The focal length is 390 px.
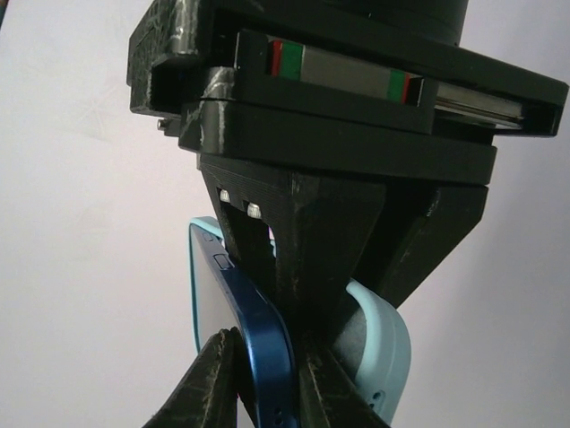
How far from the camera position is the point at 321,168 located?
0.070 metres

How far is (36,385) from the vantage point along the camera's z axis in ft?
1.903

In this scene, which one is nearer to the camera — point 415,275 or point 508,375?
point 415,275

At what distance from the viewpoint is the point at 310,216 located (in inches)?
2.84

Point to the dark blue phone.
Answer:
(252, 309)

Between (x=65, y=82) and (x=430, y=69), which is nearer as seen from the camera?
(x=430, y=69)

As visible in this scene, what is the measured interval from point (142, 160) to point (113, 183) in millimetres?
58

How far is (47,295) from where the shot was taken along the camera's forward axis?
22.43 inches

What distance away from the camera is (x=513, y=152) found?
0.409 metres

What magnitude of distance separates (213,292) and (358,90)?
0.086 meters

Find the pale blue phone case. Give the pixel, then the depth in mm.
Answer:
[384,345], 83 mm

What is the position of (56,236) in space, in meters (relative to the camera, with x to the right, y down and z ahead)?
(-0.347, 0.034, 0.563)

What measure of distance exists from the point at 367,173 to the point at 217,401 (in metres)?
0.048

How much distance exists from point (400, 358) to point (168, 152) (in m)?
0.479

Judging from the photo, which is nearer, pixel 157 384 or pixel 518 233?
pixel 518 233

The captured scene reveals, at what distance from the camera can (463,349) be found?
1.397ft

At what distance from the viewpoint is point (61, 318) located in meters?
0.564

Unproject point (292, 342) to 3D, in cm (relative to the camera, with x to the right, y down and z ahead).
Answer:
(0.1, 2.7, 8.2)

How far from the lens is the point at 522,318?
16.20 inches
